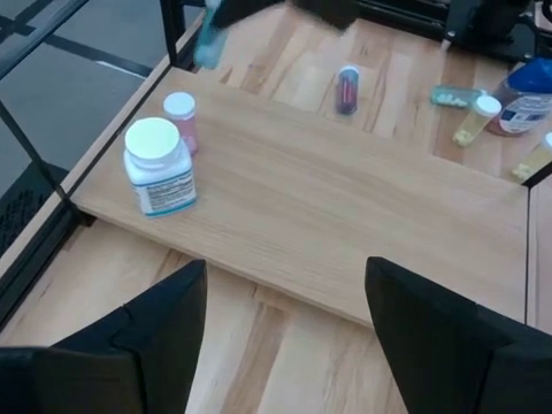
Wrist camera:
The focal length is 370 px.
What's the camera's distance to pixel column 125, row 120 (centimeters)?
40.1
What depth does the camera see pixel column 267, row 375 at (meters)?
0.312
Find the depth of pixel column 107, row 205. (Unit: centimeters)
32.3
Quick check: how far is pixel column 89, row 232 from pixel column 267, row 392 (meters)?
0.224
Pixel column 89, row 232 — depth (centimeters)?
35.4
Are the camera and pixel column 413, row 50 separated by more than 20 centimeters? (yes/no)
yes
